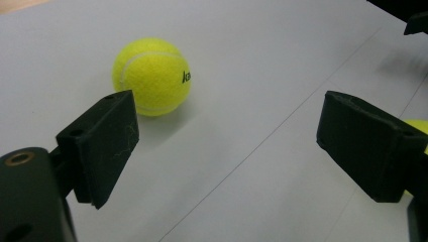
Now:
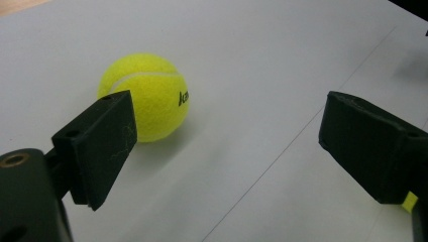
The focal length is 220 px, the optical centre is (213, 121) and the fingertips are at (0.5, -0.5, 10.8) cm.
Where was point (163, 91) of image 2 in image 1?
[169, 68]
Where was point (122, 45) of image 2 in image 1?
[131, 36]
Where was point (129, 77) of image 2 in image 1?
[141, 55]
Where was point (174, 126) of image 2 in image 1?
[178, 101]
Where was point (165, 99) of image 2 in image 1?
[171, 75]
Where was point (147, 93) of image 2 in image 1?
[156, 69]
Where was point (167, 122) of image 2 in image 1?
[172, 96]
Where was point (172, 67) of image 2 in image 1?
[177, 50]
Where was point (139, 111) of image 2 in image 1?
[149, 84]
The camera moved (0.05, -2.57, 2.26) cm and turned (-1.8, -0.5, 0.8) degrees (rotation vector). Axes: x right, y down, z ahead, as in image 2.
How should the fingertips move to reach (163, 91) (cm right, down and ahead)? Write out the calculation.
Match in image 1: (169, 68)
Lens distortion: small
Without the rotation = (169, 68) rotated by (1.8, 0.5, -0.8) degrees = (170, 61)
Disparity in y = 61 − 91 = -30 px
Pixels from centre = 61 − 121 = -60 px
Depth = (focal length × move down − pixels from centre × move ahead) / disparity = (220 × (-2.57) − (-60) × 2.26) / (-30) = (-565.4 − (-135.6)) / (-30) = -429.8 / (-30) = 14.3 cm
Right of the camera = (x − centre x) × depth / focal length = (163 − 213) × 14.3 / 220 = -3.2 cm
Down from the camera = (y − centre y) × depth / focal length = (91 − 121) × 14.3 / 220 = -1.9 cm
Offset = (right, down, depth) − fingertips = (-3.2, -1.9, 14.3) − (0.5, -0.5, 10.8) = (-3.7, -1.4, 3.5) cm
Between the fingers? no
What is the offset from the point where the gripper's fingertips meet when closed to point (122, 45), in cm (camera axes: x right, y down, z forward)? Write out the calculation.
Match in image 1: (131, 36)
Lens distortion: small
Without the rotation = (131, 36) rotated by (1.8, 0.5, -0.8) degrees = (131, 29)
Disparity in y = 29 − 45 = -16 px
Pixels from centre = 29 − 121 = -92 px
Depth = (focal length × move down − pixels from centre × move ahead) / disparity = (220 × (-2.57) − (-92) × 2.26) / (-16) = (-565.4 − (-207.92)) / (-16) = -357.48 / (-16) = 22.3 cm
Right of the camera = (x − centre x) × depth / focal length = (122 − 213) × 22.3 / 220 = -9.2 cm
Down from the camera = (y − centre y) × depth / focal length = (45 − 121) × 22.3 / 220 = -7.7 cm
Offset = (right, down, depth) − fingertips = (-9.2, -7.7, 22.3) − (0.5, -0.5, 10.8) = (-9.7, -7.2, 11.5) cm
Between the fingers? no
